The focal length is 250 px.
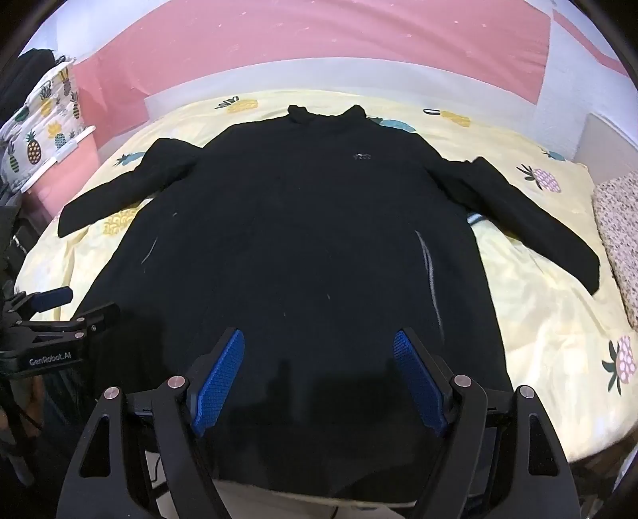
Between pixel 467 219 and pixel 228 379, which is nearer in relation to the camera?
pixel 228 379

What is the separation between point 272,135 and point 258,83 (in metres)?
0.506

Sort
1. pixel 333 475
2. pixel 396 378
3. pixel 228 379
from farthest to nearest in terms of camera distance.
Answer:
pixel 396 378 → pixel 333 475 → pixel 228 379

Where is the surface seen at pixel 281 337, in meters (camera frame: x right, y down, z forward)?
(-0.031, 0.059, 0.206)

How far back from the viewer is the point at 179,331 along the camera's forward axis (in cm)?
20.9

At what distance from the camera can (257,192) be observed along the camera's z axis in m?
0.345

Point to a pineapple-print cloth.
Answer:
(43,107)

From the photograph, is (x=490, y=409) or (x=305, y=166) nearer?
(x=490, y=409)

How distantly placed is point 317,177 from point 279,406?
0.319m

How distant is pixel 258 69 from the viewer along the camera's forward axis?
67.0cm

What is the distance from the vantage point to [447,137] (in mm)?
547

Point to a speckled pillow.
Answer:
[617, 239]

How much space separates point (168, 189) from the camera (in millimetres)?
367

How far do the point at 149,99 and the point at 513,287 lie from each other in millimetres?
1461

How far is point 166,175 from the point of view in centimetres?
37.8

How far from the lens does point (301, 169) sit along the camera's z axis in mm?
378

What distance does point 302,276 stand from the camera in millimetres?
239

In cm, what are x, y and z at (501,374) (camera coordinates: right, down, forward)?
(17.4, 9.9, 16.8)

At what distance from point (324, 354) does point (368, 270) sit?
94 mm
